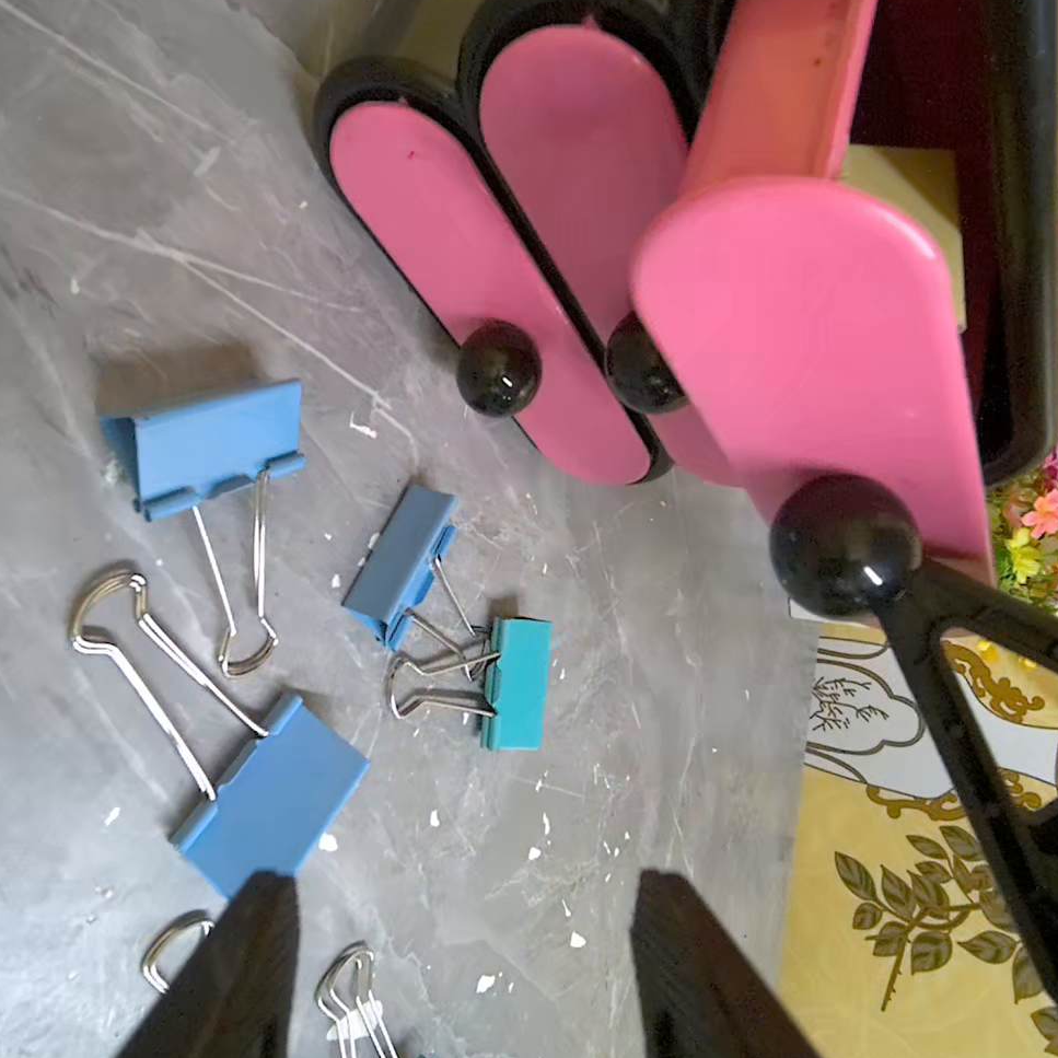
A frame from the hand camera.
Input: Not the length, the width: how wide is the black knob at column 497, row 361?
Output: 0.028 metres.
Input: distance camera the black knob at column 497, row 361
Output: 0.246 metres.
